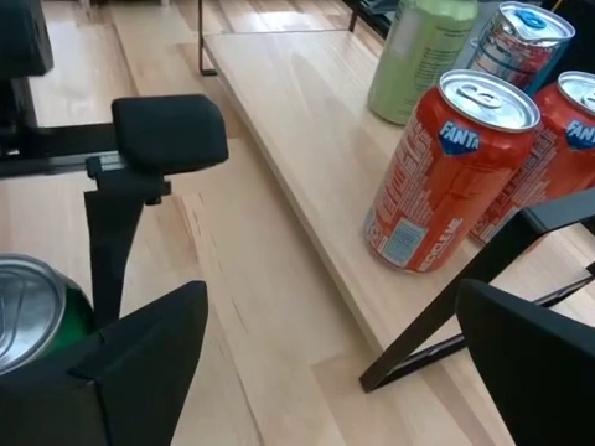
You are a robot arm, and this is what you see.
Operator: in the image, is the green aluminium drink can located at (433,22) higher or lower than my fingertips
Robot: Higher.
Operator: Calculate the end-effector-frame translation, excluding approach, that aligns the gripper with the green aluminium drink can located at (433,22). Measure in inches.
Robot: Right by 3.8 in / up by 3.8 in.
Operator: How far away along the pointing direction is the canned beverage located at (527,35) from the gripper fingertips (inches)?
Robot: Around 7.6 in.
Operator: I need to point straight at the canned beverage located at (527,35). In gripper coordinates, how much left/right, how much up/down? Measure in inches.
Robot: Right by 5.5 in / up by 3.2 in.
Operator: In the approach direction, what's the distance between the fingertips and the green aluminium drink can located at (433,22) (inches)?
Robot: Around 10.5 in.
